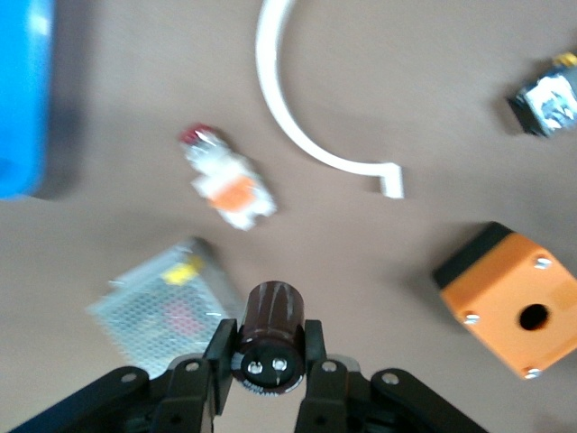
range to the point at (160, 212) ... 30.0 cm
the point at (317, 183) depth value ... 28.1 cm
depth of the point at (435, 306) ... 30.4 cm
the point at (263, 386) or the point at (68, 420) farther away ... The point at (263, 386)
